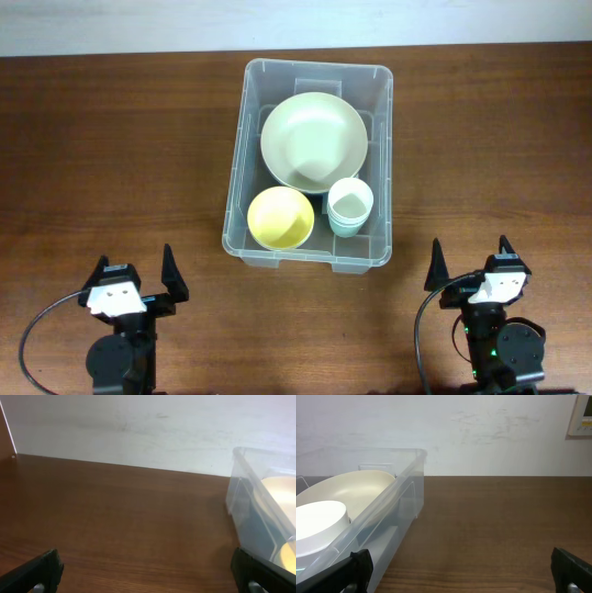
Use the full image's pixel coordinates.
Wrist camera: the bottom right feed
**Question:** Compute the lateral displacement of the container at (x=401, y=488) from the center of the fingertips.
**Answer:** left: 9.0 centimeters

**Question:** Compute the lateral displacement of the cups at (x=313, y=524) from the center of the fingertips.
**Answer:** left: 19.6 centimeters

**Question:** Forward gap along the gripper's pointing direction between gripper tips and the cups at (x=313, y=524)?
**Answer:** approx. 12.7 centimeters

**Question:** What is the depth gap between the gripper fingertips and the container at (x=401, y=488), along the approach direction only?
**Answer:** approx. 18.9 centimeters

